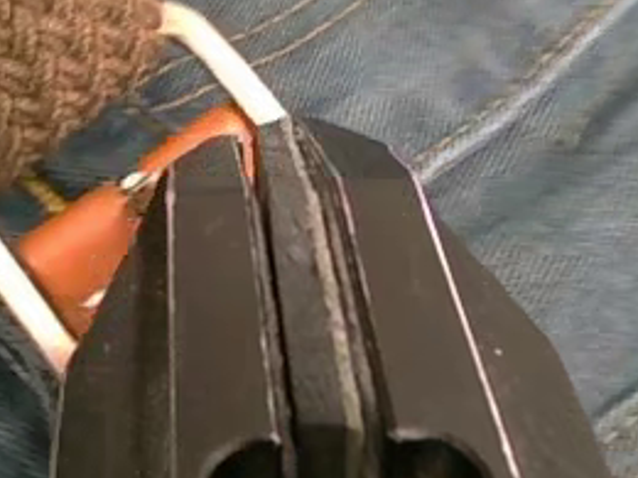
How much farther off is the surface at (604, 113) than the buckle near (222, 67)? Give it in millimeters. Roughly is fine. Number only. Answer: 65
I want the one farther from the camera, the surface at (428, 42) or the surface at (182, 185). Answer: surface at (428, 42)
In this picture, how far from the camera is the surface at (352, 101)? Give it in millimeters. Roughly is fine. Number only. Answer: 153
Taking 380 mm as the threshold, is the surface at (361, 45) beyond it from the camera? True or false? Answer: false
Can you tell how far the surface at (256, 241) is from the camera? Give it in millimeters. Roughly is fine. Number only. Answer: 73
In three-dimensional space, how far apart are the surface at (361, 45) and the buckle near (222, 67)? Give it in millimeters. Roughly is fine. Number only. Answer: 67
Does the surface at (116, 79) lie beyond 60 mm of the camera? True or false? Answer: true
